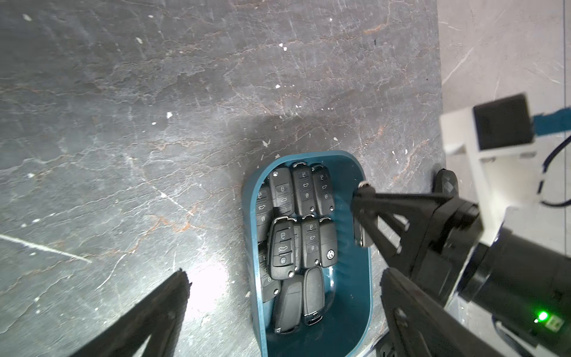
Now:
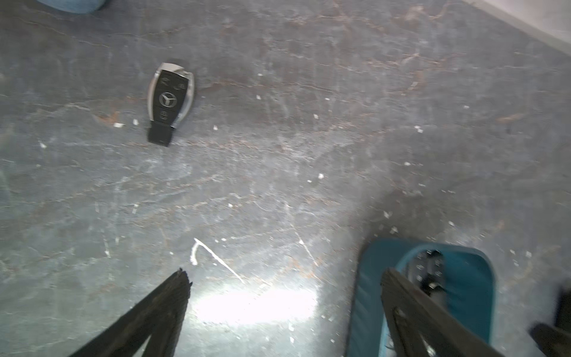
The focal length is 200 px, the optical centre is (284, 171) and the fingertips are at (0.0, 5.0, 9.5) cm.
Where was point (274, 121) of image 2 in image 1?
[70, 51]
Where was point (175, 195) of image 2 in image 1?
out of view
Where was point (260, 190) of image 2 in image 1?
[77, 147]
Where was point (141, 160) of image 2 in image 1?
out of view
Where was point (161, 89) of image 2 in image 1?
out of view
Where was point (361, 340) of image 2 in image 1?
[251, 270]
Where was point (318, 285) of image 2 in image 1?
[199, 234]
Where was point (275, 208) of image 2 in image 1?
[111, 165]
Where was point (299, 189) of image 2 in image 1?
[141, 135]
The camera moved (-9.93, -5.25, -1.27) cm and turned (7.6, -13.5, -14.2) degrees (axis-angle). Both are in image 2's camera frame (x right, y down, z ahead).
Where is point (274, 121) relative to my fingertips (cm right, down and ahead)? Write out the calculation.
Match in image 1: (70, 51)
Lens distortion: small
Without the rotation = (70, 51) rotated by (-7.6, 13.5, 14.2) degrees = (185, 68)
Disparity in x = 185 − 274 = -89 px
Pixels from centre = 185 − 284 = -99 px
Depth = (focal length × move right − pixels from centre × move ahead) ÷ disparity = (200 × (-9.93) − (-99) × (-1.27)) ÷ (-89) = (-1986 − 125.73) ÷ (-89) = -2111.73 ÷ (-89) = 23.7 cm
Right of the camera ≈ -1.2 cm
Down from the camera ≈ -5.6 cm
Offset = (right, down, depth) − fingertips = (-1.2, -5.6, 23.7) − (0.0, 5.0, 9.5) = (-1.2, -10.6, 14.2) cm
Between the fingers? no
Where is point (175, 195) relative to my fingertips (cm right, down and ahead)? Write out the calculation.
Match in image 1: out of view, so can't triangulate
Depth ≈ 20.3 cm
Right of the camera = (x − centre x) × depth ÷ focal length = (175 − 284) × 20.3 ÷ 200 = -11.1 cm
Down from the camera = (y − centre y) × depth ÷ focal length = (195 − 171) × 20.3 ÷ 200 = 2.4 cm
Offset = (right, down, depth) − fingertips = (-11.1, 2.4, 20.3) − (0.0, 5.0, 9.5) = (-11.1, -2.6, 10.8) cm
Between the fingers? no
